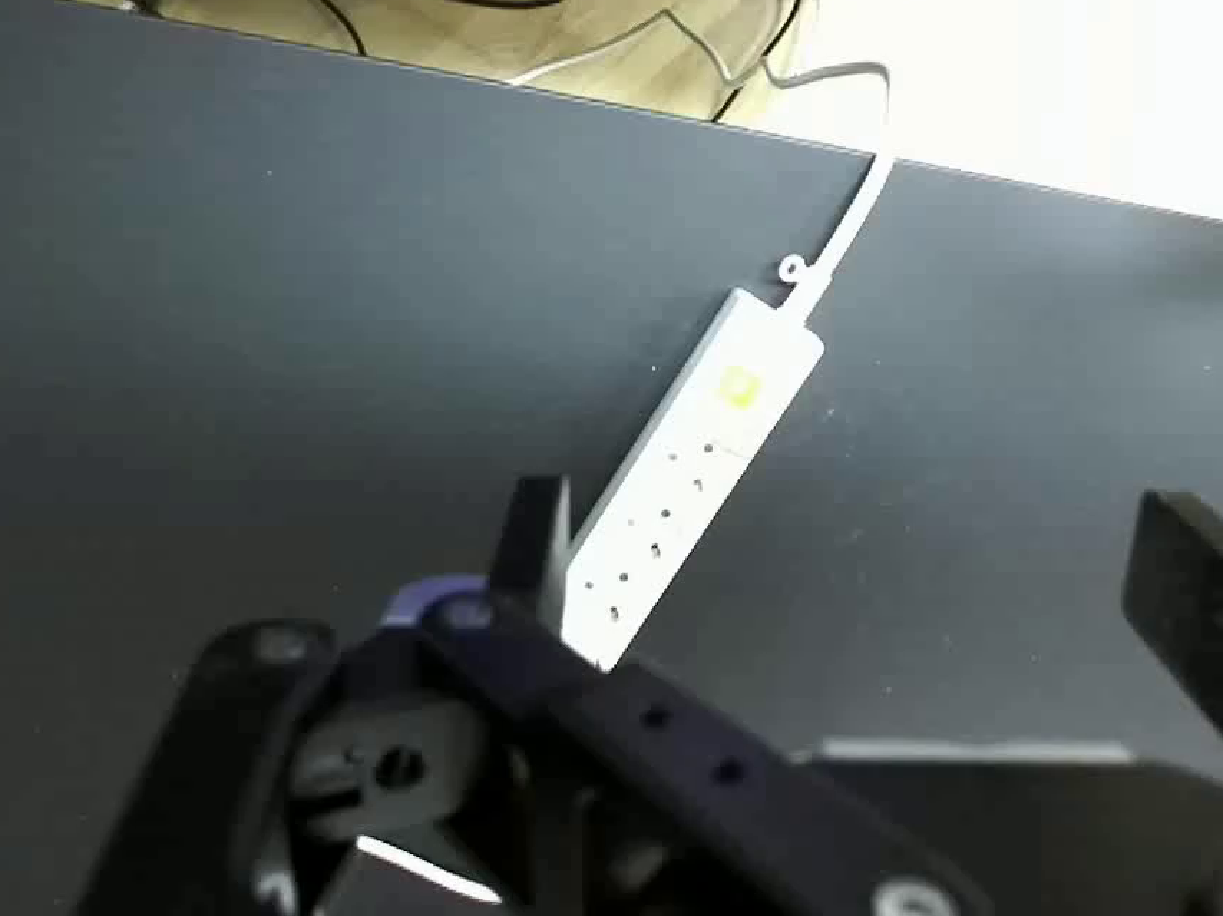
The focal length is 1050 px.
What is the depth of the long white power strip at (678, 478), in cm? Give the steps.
Real span ≈ 5.5 cm
Edge pixels: (633, 449), (720, 506)
Span in pixels = sqrt((720 - 633)^2 + (506 - 449)^2) = 104 px
Distance = focal length * real span / span in pixels = 1050 * 5.5 / 104 = 55.5 cm
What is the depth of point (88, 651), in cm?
57.9
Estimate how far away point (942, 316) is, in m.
0.554
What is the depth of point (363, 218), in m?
0.527
